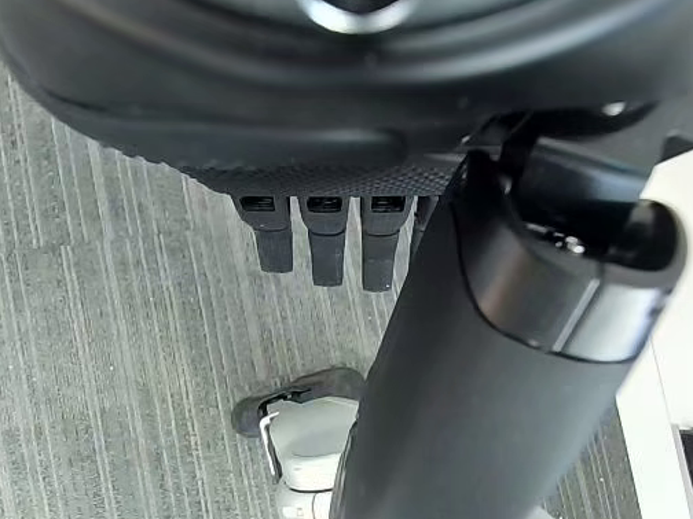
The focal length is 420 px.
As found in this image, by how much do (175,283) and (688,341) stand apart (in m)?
0.67

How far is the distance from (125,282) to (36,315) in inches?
3.99

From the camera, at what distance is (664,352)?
56.7 cm

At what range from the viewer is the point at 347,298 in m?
0.57

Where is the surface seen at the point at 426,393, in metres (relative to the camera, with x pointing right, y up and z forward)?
(0.012, -0.020, 0.061)

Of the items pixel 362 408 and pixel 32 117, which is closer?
pixel 362 408

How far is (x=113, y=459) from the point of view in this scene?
0.49 m

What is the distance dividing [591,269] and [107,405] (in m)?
0.57

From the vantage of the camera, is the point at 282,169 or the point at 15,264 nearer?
the point at 282,169

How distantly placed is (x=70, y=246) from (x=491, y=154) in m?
0.57

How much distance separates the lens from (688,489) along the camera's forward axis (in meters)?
0.55

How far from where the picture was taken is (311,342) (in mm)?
554

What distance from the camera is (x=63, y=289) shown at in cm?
50.1

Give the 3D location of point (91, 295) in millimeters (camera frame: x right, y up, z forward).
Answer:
(-307, -45, 507)

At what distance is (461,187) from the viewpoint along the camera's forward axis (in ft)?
0.20

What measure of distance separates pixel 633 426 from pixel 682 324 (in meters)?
0.20

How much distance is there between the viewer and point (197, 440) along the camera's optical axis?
51.3 centimetres

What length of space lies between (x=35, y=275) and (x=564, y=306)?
59.5 cm

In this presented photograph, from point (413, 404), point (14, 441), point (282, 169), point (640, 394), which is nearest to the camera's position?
point (413, 404)

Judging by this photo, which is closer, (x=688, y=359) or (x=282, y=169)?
(x=282, y=169)

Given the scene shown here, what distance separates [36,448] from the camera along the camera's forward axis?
1.568 feet

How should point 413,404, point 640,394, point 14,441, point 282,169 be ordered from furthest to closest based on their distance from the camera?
point 640,394, point 14,441, point 282,169, point 413,404

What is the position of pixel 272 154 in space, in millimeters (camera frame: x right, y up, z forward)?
(-11, 15, 61)
